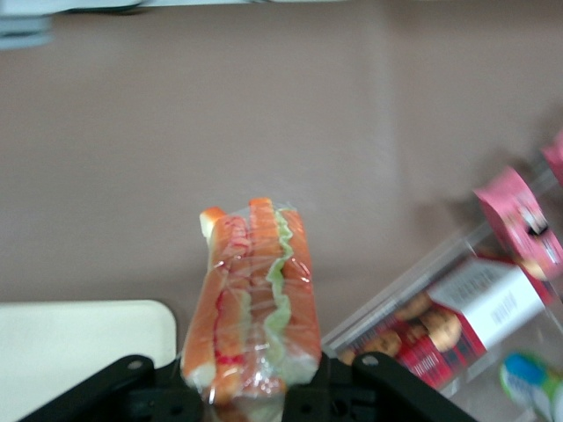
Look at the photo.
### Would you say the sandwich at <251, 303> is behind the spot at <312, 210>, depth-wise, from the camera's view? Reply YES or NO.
NO

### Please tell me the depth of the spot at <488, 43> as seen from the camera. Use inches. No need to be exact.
18

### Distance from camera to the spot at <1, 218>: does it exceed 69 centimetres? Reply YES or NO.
NO

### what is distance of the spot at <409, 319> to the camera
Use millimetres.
361

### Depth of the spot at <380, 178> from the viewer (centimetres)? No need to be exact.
44

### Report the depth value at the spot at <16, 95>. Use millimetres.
416

